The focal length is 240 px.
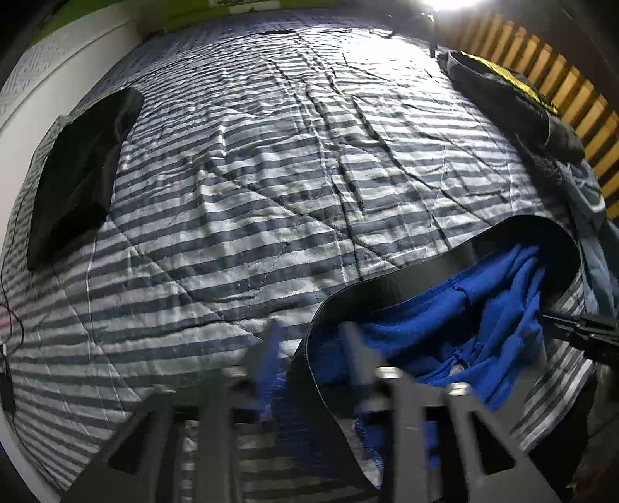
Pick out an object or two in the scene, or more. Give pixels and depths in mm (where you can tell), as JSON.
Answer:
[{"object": "wooden slats", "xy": [561, 77]}, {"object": "folded black garment", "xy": [77, 170]}, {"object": "striped quilt", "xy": [271, 186], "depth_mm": 199}]

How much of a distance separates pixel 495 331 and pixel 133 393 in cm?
28.5

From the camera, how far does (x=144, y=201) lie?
193mm

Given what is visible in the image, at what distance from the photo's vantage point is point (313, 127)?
0.227 m

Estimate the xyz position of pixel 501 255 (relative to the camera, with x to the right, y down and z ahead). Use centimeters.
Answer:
(17.7, -0.8, 17.1)

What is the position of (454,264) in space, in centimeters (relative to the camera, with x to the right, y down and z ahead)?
(11.5, 0.0, 16.8)

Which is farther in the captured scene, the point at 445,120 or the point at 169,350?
the point at 445,120

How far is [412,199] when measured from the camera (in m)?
0.200

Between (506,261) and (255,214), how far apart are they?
22.7cm

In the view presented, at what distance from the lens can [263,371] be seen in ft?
0.260

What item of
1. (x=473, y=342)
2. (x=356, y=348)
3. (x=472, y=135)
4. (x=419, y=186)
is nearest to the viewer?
(x=356, y=348)

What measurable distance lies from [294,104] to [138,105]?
24.8cm

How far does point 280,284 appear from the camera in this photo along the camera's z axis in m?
0.170

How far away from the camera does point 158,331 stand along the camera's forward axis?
0.502 feet

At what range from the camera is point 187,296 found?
16.4 cm

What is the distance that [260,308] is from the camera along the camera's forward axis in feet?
0.536

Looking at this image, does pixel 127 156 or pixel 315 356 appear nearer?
pixel 315 356

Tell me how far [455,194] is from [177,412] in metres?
0.272
